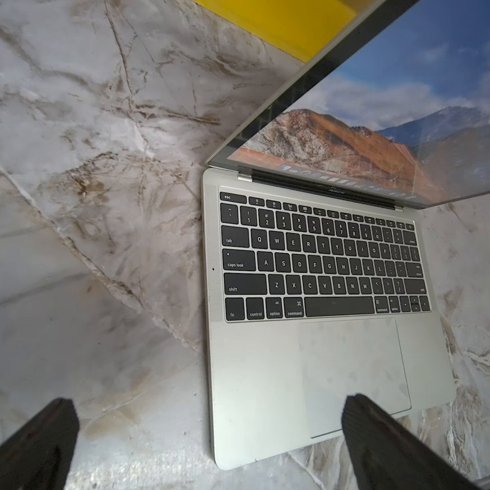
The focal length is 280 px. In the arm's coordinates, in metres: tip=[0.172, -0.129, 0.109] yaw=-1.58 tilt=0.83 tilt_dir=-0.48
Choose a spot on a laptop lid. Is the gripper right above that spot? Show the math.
Laptop lid: at (448, 103)
Spot straight below the gripper: (144, 372)
Gap right in the image ≈ 0.138 m
Gap up in the image ≈ 0.145 m
Image right, in the arm's axes = (cos(yaw), sin(yaw)) = (cos(-1.58), sin(-1.58)) = (-0.009, -1.000)
Image up, in the arm's axes = (-sin(yaw), cos(yaw)) = (1.000, -0.009)
Move = gap right × image right + gap up × image up = 0.138 × (-0.009, -1.000) + 0.145 × (1.000, -0.009) = (0.144, -0.139) m
Goal = tip + move = (0.172, -0.129) + (0.144, -0.139) = (0.316, -0.268) m
Distance to move = √(0.144² + (-0.139)²) = 0.200 m
Lined up (within 0.02 m)? 0.200 ≥ 0.02, so no
